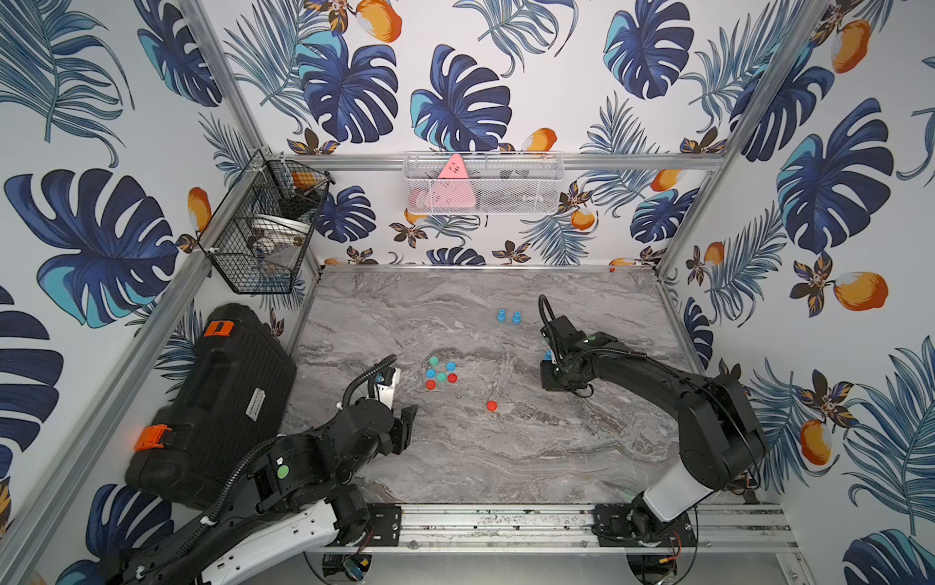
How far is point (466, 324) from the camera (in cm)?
109.6
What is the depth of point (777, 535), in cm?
75.5
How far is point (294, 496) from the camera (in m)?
0.45
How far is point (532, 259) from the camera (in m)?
1.26
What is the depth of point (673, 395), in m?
0.50
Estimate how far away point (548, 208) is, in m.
0.94
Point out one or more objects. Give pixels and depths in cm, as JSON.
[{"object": "aluminium base rail", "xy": [426, 527], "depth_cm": 77.3}, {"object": "black plastic tool case", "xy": [235, 398], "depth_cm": 72.6}, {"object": "black wire basket", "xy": [258, 242], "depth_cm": 84.7}]
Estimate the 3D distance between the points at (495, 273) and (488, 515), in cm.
72.4
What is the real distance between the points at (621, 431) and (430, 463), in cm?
47.1
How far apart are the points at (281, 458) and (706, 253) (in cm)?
114.8
